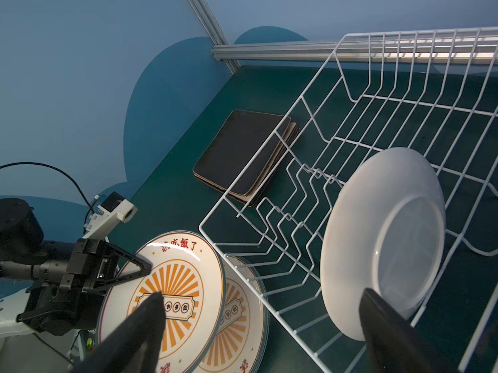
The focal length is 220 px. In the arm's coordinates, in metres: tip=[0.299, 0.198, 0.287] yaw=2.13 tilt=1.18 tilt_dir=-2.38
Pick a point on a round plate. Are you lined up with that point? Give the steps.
Round plate: at (187, 273)
Going straight down, the gripper lands at: (348, 348)
Offset right in the image ≈ -0.190 m
Offset up in the image ≈ 0.080 m
Image right, in the arm's axes = (cos(yaw), sin(yaw)) = (cos(2.13), sin(2.13)) = (-0.531, 0.848)
Image up, in the arm's axes = (-sin(yaw), cos(yaw)) = (-0.848, -0.531)
Move = offset right × image right + offset up × image up = -0.190 × (-0.531, 0.848) + 0.080 × (-0.848, -0.531) = (0.033, -0.204) m
New position = tip + move = (0.299, 0.198) + (0.033, -0.204) = (0.332, -0.006) m
Length of the move = √(0.033² + (-0.204)²) = 0.207 m
Lined up (within 0.02 m)? 0.207 ≥ 0.02, so no
